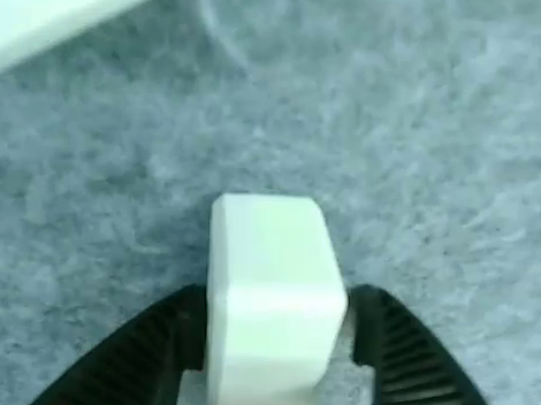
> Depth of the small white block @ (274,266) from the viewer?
About 9.0 cm
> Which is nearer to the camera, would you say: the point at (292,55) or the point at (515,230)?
The point at (292,55)
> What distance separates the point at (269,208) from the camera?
About 9.9 cm
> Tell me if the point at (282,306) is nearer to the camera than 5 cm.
Nope
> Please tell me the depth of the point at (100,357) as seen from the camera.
About 9.3 cm
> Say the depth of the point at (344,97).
About 8.7 cm
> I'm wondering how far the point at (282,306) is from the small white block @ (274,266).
About 0.7 cm
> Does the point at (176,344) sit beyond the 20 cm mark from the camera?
Nope
